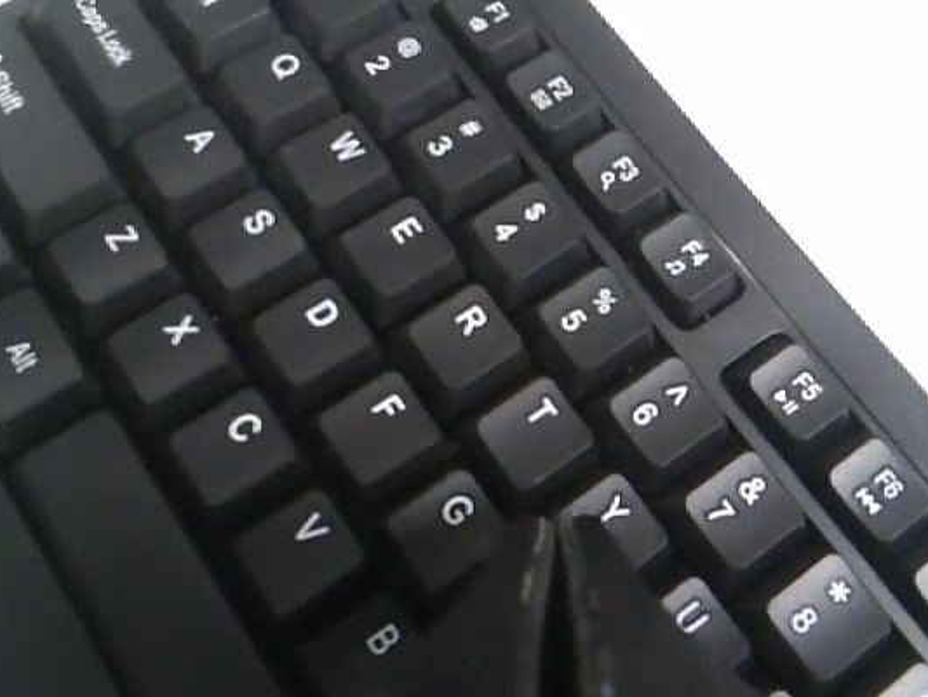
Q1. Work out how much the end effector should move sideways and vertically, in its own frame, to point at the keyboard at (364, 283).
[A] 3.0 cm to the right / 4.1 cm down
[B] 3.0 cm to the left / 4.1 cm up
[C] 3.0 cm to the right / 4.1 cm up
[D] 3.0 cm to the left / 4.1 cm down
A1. B

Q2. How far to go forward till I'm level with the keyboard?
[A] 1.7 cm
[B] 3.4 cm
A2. B

